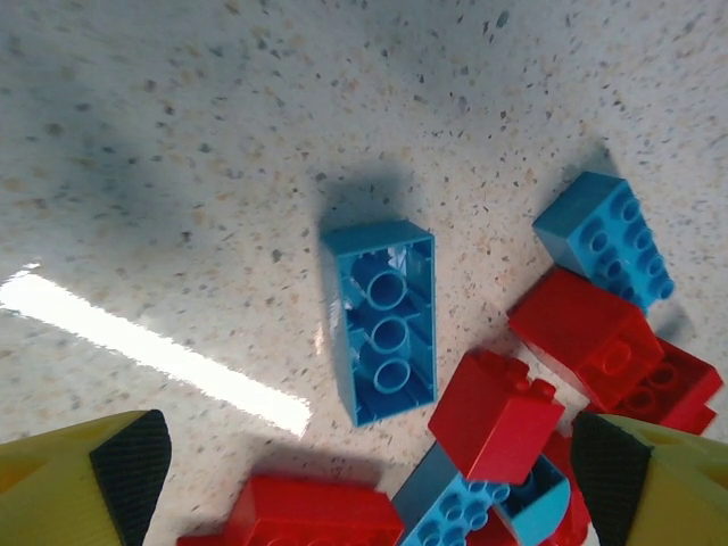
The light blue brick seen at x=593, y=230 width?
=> My estimate is 1.3 in.
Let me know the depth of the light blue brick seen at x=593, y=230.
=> Its depth is about 6.3 in.
